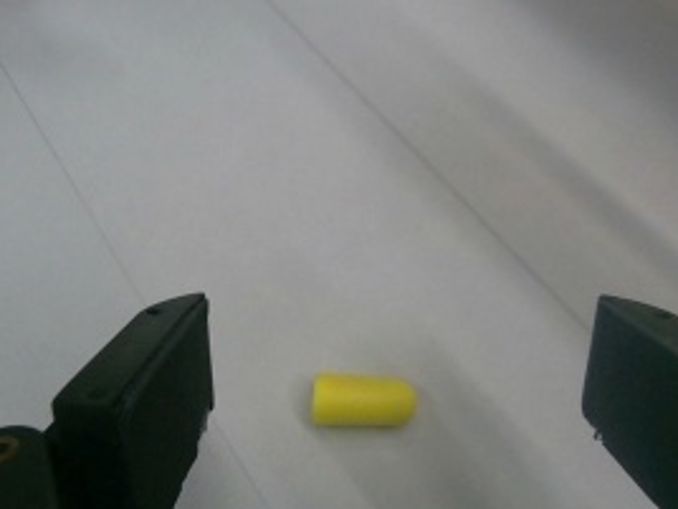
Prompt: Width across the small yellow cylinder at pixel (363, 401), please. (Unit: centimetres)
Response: Around 1.2 cm across.

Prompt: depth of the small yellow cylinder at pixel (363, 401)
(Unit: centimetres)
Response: Close to 12.9 cm.

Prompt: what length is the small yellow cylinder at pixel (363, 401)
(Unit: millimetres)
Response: Probably 25 mm.

